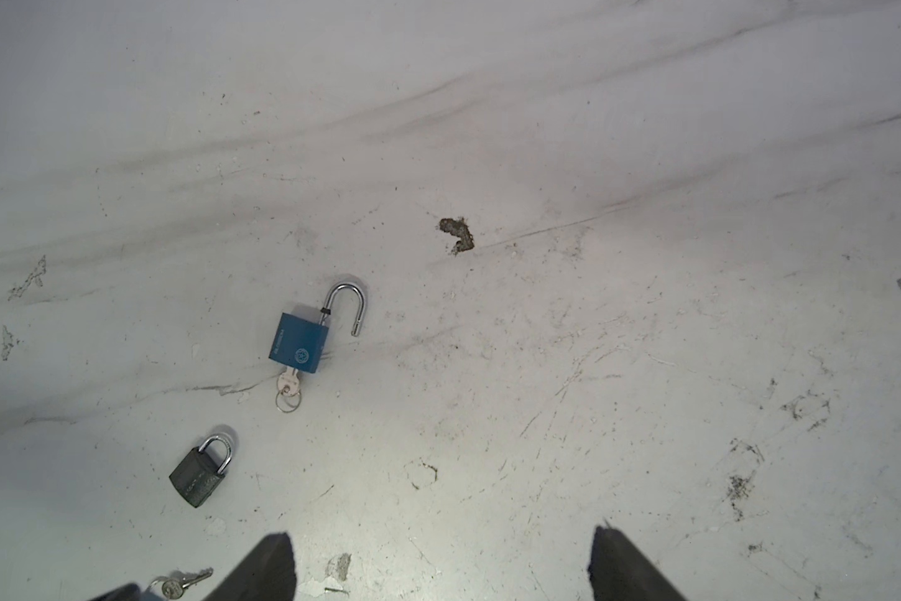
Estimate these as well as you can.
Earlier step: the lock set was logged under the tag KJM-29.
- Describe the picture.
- A blue padlock with a key in it, a dark grey padlock and a separate key lie on a worn, pale marble-patterned surface, with dark gripper fingers at the bottom edge.
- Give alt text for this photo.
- Two padlocks and keys on a scuffed white surface, seen from above.
- Quick one: lateral offset from the jaws to the loose key at x=181, y=582? Reply in plain English.
- The side-to-side move that centers the gripper on the loose key at x=181, y=582 is 19.2 cm to the left.
- What lateral offset do the fingertips have to make up to be aligned with the grey padlock at x=199, y=472? Reply in plain English.
- Centering the tool tip on the grey padlock at x=199, y=472 calls for a sideways translation of 17.6 cm to the left.
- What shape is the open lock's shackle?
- It is a curved hook, like an upside-down U.
- remaining gripper advance to the loose key at x=181, y=582? Reply in plain English.
- Along where the gripper points, the separation between its tips and the loose key at x=181, y=582 is 13.8 cm.
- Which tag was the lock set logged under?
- The lock set was logged under the tag KJM-29.
